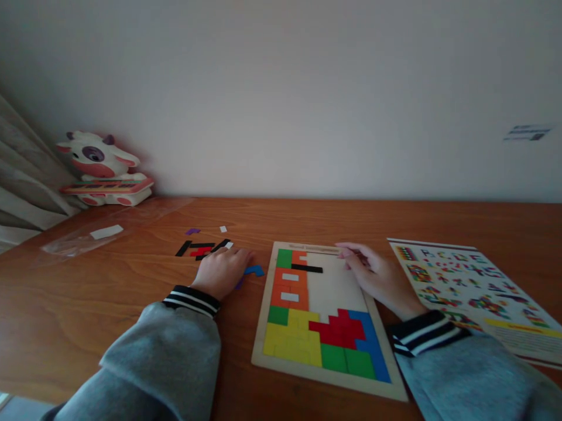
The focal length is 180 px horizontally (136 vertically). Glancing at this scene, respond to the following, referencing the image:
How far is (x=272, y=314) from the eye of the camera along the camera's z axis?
28.8 centimetres

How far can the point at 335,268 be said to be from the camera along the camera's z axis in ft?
1.252

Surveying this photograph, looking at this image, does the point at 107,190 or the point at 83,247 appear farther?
the point at 107,190

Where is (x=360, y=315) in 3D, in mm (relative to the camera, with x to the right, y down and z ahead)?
(118, 213, 307)

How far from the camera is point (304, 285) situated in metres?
0.342

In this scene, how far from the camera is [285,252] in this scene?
0.409m

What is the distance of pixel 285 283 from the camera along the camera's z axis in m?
0.340

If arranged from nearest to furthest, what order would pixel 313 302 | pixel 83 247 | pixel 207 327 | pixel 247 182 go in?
1. pixel 207 327
2. pixel 313 302
3. pixel 83 247
4. pixel 247 182

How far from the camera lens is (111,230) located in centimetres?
44.4

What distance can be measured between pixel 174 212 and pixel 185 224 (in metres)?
0.096

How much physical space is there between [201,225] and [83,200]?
47.8cm

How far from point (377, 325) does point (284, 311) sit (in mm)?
133

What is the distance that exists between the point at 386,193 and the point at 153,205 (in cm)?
128.1

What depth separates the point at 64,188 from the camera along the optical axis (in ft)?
1.610

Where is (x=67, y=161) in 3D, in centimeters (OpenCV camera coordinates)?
(-74.3, -22.8, 50.8)

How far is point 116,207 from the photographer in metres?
0.562

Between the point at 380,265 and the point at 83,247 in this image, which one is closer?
the point at 380,265

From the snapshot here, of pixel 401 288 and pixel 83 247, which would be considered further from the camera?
pixel 83 247

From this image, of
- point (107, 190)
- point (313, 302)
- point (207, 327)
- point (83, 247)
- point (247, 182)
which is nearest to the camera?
point (207, 327)

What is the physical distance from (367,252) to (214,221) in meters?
0.379

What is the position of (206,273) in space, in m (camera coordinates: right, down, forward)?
(-0.122, 0.135, 0.280)

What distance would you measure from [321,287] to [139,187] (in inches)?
25.55

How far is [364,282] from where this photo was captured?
0.313 m
